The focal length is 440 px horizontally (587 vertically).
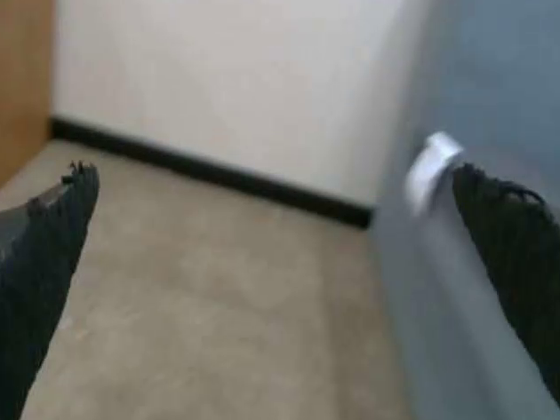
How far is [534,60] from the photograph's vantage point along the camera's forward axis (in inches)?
32.58

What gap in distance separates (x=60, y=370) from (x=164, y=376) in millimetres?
142

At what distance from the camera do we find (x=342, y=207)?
3.614 feet

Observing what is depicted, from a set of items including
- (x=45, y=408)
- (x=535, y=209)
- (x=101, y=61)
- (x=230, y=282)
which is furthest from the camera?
(x=101, y=61)

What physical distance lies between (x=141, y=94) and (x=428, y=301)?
2.342 feet

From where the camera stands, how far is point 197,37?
3.171 ft

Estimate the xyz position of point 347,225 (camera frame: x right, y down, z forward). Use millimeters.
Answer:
(165, 29, 1109)

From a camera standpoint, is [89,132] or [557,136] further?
[89,132]

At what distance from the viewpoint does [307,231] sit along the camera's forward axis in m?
1.034

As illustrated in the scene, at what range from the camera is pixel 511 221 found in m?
0.107

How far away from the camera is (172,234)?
878 millimetres

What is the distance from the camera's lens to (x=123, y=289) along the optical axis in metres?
0.725

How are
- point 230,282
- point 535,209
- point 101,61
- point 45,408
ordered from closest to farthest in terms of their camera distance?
point 535,209
point 45,408
point 230,282
point 101,61

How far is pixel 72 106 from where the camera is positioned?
1.010 m

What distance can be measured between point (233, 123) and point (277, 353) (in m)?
0.466

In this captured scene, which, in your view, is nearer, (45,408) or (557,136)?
(45,408)

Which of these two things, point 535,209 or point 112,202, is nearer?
point 535,209

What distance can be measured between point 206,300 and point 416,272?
353mm

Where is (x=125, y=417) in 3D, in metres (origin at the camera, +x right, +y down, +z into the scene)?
(-0.201, 0.203, 0.559)

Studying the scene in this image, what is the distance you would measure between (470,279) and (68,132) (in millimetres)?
909

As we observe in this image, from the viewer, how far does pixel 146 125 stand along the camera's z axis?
1029mm

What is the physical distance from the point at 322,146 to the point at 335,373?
1.481ft

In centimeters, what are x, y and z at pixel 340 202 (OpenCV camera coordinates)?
(14.6, -1.5, 109.9)
